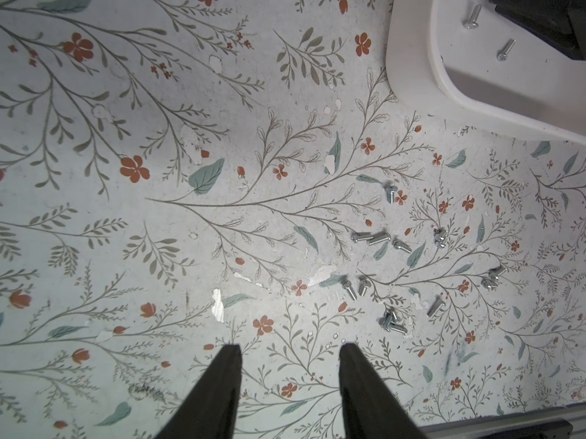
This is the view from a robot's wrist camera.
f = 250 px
| d(the box at pixel (530, 102), the desktop at pixel (111, 228)) | 416 millimeters |
| depth of the box at pixel (530, 102) | 262 millimeters |
| camera depth of the desktop at pixel (111, 228) | 181 millimeters |
